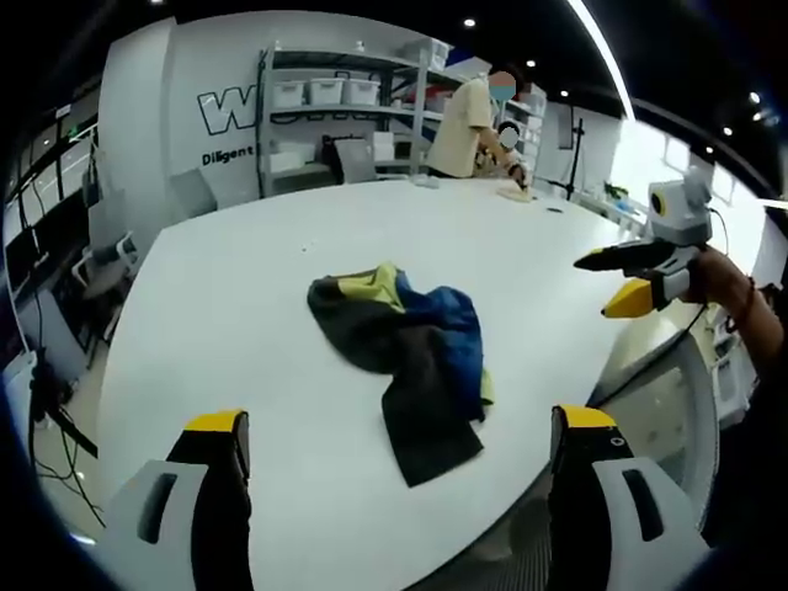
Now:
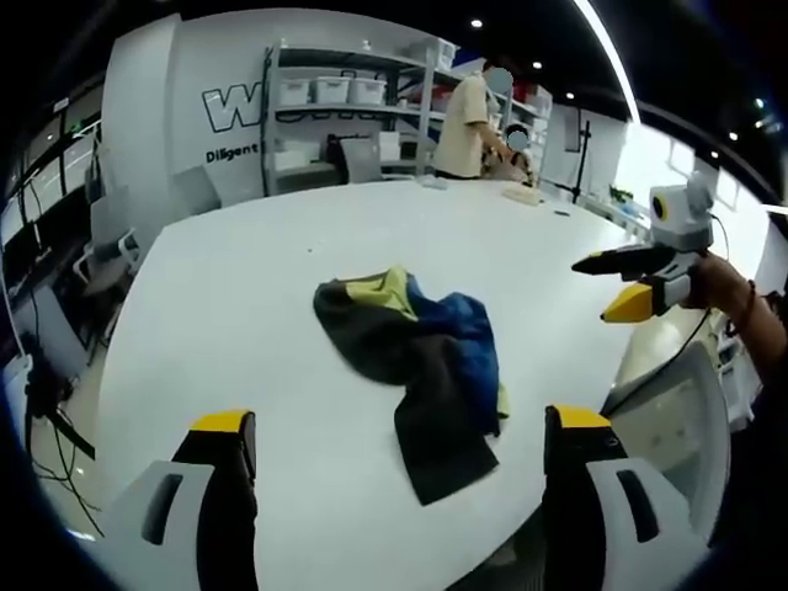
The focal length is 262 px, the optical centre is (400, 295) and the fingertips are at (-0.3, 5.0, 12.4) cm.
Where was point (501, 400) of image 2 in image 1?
[485, 387]
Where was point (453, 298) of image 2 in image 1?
[440, 291]
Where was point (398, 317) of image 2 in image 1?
[387, 309]
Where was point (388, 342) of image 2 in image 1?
[376, 334]
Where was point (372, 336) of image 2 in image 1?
[362, 329]
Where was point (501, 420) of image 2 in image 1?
[486, 406]
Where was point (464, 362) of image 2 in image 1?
[449, 351]
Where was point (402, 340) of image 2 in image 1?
[389, 331]
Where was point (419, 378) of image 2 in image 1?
[404, 365]
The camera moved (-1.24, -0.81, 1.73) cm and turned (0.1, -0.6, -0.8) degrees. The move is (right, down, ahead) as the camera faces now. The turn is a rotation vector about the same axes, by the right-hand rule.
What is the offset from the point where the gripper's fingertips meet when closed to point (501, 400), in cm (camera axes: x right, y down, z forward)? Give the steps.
In image 1: (485, 387)
Lens distortion: too large to triangulate
Depth by eye ≈ 25.4 cm
Right of the camera ≈ 11.1 cm
Down from the camera ≈ 11.4 cm
From the fingertips = (right, down, depth) - fingertips = (11.1, 11.4, 25.4) - (-0.3, 5.0, 12.4) = (11.4, 6.4, 13.0) cm
Between the fingers? no
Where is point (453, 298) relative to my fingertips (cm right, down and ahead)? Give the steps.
In image 1: (440, 291)
Lens distortion: too large to triangulate
Depth by eye ≈ 35.2 cm
Right of the camera ≈ 7.3 cm
Down from the camera ≈ 0.4 cm
From the fingertips = (right, down, depth) - fingertips = (7.3, 0.4, 35.2) - (-0.3, 5.0, 12.4) = (7.6, -4.6, 22.8) cm
Between the fingers? no
